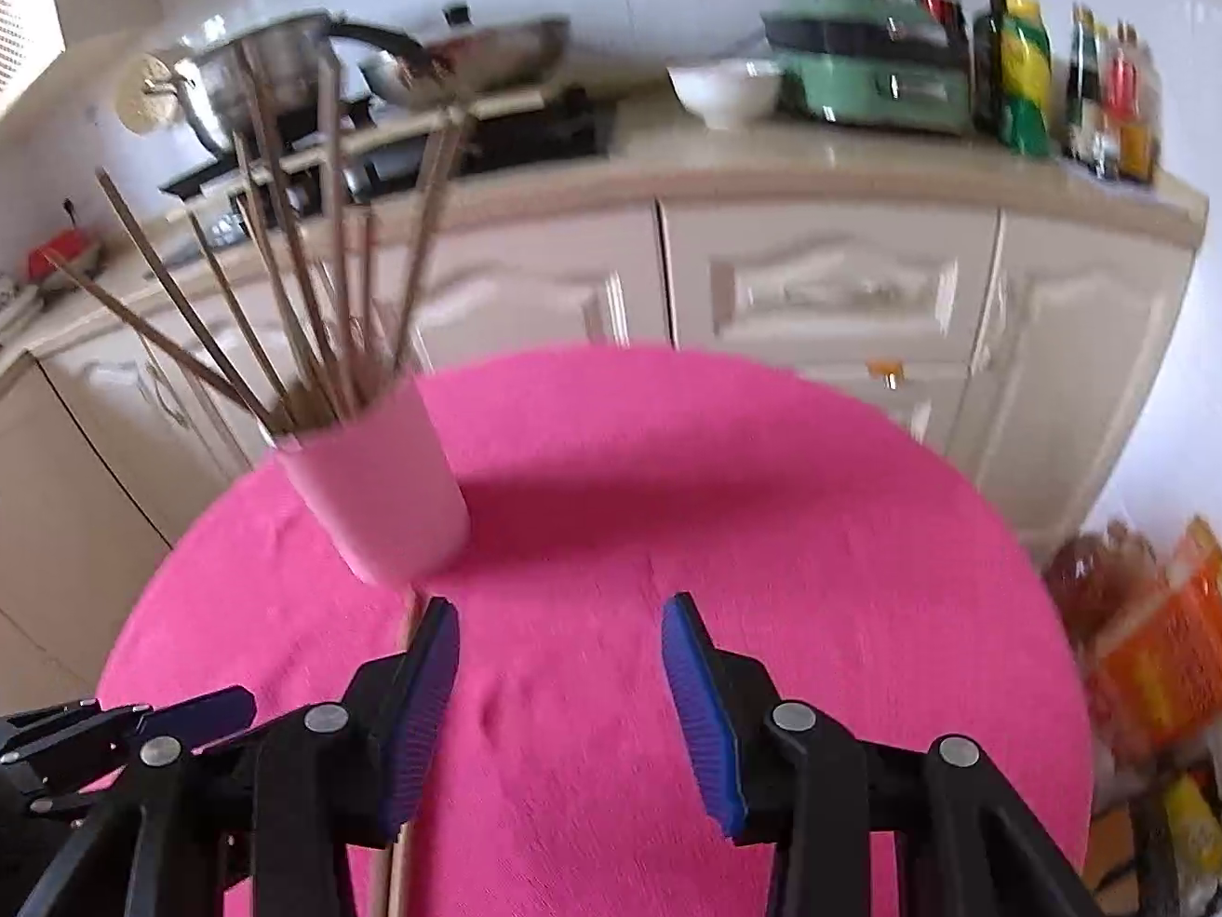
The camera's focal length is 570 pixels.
Operator: Which edge of the image, left or right, should be trimmed inward to remove the green appliance seen at (864,56) while keeping the chopstick seen at (248,400)? Return JSON.
Robot: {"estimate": "right"}
Operator: Nudge the green appliance seen at (864,56) a little leftward in the picture: are the chopstick seen at (248,400) and the green appliance seen at (864,56) then further apart or closer together? Return JSON.
Robot: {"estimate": "closer together"}
Operator: If y increases upward from the bottom of the image, is the y of the green appliance seen at (864,56) minus the y of the pink cup seen at (378,484) positive or negative? Return JSON.
Robot: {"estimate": "positive"}
